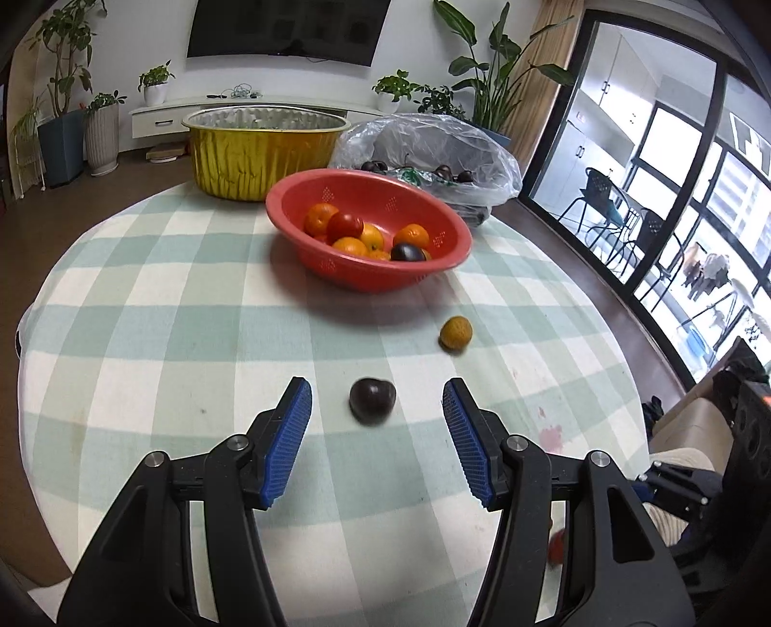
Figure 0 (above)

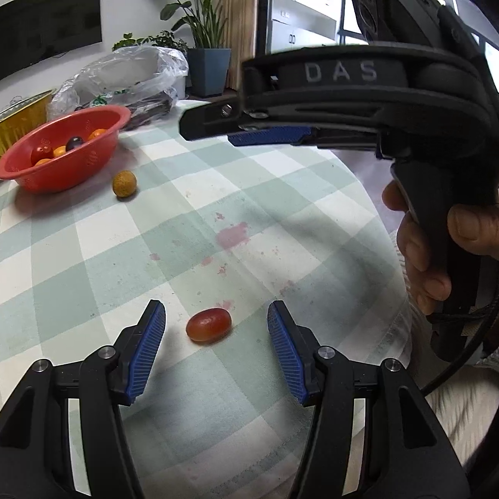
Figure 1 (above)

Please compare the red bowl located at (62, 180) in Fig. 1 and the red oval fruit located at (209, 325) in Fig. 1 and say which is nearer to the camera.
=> The red oval fruit
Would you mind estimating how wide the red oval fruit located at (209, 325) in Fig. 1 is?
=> Approx. 0.027m
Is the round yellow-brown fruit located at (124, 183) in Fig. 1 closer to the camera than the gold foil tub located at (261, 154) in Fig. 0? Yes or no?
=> Yes
